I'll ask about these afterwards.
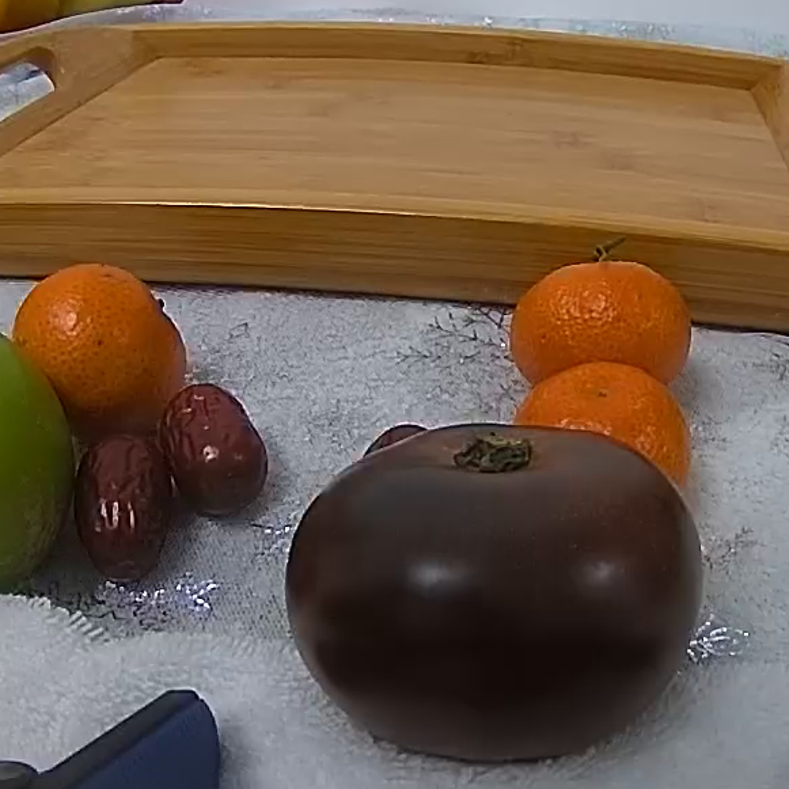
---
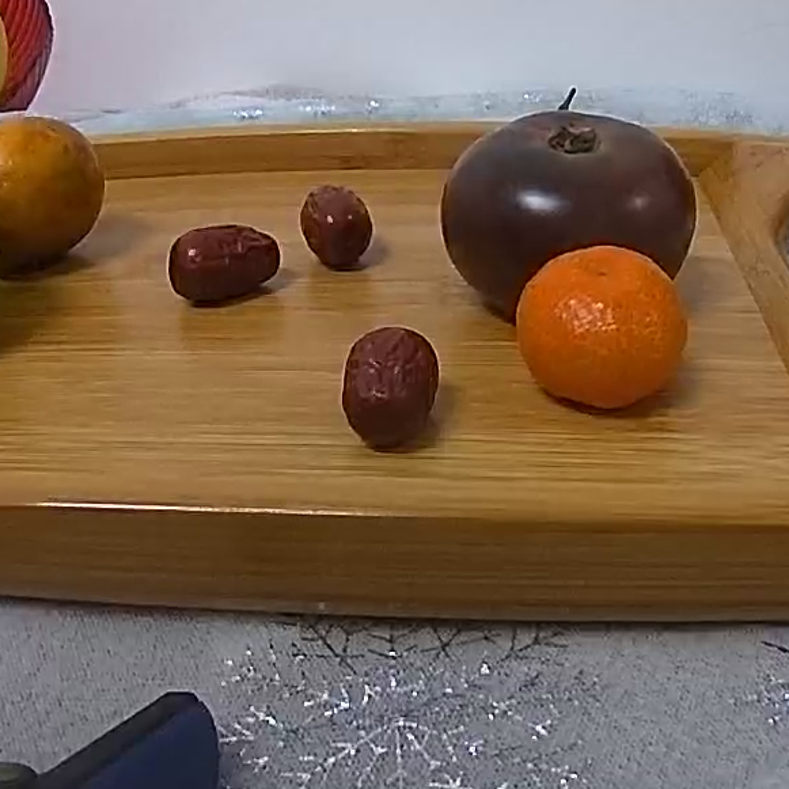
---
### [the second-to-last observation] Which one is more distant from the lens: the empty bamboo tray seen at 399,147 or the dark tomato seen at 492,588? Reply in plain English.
Of the empty bamboo tray seen at 399,147 and the dark tomato seen at 492,588, the one farther from the camera is the empty bamboo tray.

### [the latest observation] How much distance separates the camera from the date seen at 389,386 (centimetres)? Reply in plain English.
In camera coordinates, the date seen at 389,386 has a depth of 20.1 cm.

